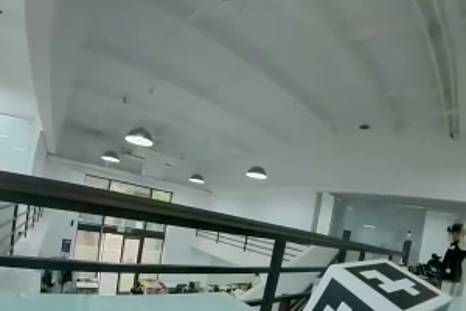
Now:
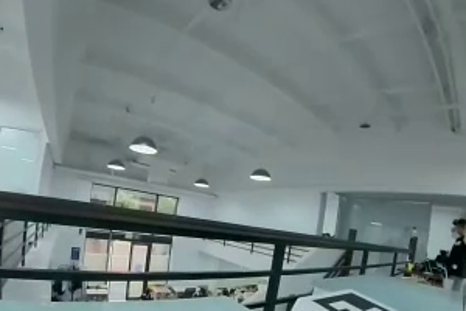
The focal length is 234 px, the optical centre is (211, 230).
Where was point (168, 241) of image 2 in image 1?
[161, 236]
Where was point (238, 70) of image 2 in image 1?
[239, 65]
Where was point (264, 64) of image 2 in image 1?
[266, 60]
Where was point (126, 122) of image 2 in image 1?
[123, 112]
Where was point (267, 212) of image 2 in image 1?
[262, 210]
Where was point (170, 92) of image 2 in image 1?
[169, 84]
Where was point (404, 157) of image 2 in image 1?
[401, 161]
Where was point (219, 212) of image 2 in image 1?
[214, 208]
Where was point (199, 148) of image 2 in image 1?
[196, 143]
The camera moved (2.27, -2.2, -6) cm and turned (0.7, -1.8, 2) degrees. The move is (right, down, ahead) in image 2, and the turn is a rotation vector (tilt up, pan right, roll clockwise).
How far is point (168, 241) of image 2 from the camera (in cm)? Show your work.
Same point in image 1: (161, 236)
Lens distortion: small
Without the rotation = (161, 236) rotated by (-0.7, 1.8, -2) degrees = (169, 240)
Parallax in x = 169 - 168 = 1 px, too small to triangulate
Estimated depth ~ 701.8 cm
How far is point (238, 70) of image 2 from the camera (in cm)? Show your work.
Same point in image 1: (239, 65)
Lens distortion: too large to triangulate
Estimated depth ~ 333.7 cm
